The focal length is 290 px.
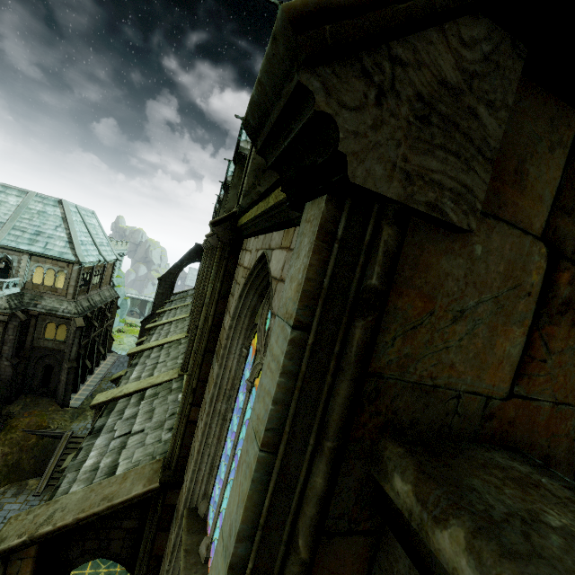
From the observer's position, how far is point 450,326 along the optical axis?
1186 mm

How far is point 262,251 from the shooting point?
14.5 ft

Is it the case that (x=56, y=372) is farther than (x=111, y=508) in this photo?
Yes

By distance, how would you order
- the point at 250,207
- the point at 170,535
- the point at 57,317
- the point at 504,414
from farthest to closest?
the point at 57,317 > the point at 170,535 > the point at 250,207 > the point at 504,414

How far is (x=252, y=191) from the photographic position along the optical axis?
6359 mm

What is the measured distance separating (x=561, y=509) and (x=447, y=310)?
0.73 m

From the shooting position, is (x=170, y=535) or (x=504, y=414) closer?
(x=504, y=414)

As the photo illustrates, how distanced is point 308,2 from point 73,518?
9.23 m

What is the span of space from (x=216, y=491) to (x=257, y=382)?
9.65 feet

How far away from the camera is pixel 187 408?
6879 millimetres

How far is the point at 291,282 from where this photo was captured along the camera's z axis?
1.23m

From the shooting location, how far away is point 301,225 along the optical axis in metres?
1.28

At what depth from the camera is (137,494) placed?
6531mm

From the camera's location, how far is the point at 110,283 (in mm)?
42000

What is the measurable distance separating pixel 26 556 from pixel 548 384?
9862 mm

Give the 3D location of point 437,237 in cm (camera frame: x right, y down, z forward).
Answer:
(58, -19, 111)

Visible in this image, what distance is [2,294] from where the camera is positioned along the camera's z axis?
26.4m

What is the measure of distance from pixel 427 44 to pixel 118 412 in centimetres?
1314

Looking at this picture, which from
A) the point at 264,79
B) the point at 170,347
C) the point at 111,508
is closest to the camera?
the point at 264,79

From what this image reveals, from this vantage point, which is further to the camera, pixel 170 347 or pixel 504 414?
pixel 170 347

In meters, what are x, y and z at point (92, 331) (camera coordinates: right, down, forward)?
(-23.07, 5.14, 33.94)

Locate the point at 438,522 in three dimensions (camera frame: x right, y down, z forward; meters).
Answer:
(0.45, 0.70, 0.85)

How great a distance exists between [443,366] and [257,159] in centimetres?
614
